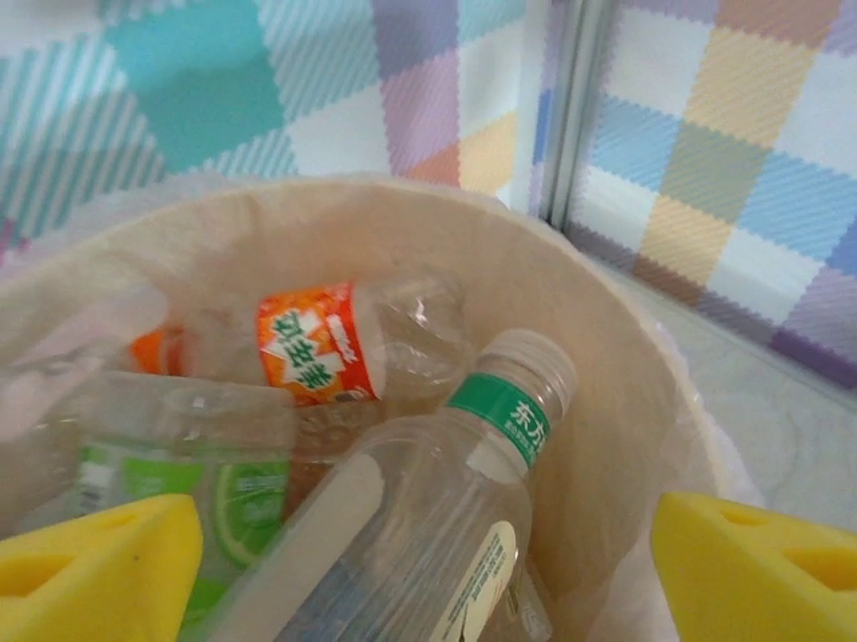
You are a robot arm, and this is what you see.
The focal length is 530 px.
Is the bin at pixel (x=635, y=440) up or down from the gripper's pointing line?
down

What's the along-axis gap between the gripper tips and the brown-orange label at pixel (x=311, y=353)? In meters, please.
0.116

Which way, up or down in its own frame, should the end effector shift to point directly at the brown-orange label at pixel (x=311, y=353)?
down

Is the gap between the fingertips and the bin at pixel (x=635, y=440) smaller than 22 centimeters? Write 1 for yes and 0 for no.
1

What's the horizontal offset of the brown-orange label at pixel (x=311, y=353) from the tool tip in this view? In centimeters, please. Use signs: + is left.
+4.4

